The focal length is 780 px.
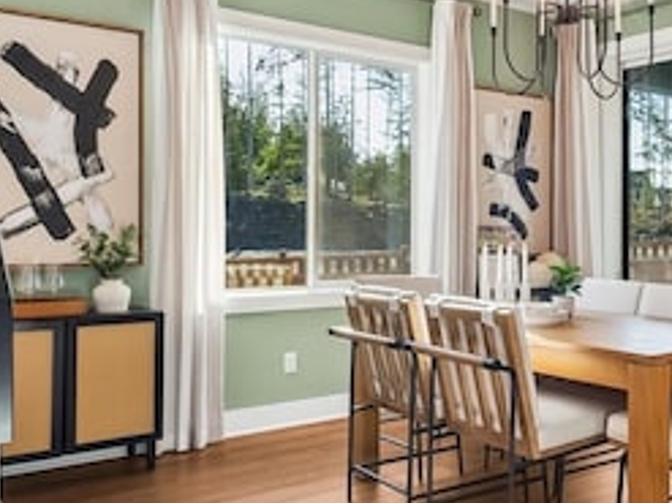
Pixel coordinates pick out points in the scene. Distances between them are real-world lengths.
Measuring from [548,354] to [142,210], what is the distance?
247 cm

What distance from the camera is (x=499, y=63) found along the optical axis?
5.41 m

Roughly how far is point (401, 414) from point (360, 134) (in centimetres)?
237

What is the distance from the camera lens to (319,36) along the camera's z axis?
4783 mm

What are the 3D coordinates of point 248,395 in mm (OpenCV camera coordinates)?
(-425, 796, 4628)

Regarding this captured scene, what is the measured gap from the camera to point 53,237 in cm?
418

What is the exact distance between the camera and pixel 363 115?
16.6ft

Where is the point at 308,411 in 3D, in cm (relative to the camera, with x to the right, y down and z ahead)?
(-11, 94, 478)

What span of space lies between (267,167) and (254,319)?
2.88 ft

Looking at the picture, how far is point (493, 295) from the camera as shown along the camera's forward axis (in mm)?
3220

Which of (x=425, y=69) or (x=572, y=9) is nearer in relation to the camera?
(x=572, y=9)

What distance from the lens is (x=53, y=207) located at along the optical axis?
418 centimetres

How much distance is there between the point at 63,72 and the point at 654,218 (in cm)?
364

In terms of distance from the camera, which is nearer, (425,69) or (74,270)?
(74,270)

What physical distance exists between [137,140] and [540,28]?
2.29 metres

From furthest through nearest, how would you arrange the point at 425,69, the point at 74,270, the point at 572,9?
the point at 425,69, the point at 74,270, the point at 572,9

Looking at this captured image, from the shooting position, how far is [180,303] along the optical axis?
4.28 metres

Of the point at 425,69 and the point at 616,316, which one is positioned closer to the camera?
the point at 616,316

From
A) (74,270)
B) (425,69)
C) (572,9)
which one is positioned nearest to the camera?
(572,9)

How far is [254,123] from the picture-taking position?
15.5ft

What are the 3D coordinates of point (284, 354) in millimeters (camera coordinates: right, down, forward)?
(-244, 589, 4720)

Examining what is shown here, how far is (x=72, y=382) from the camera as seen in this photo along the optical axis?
3.87m

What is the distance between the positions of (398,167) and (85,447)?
7.91 ft
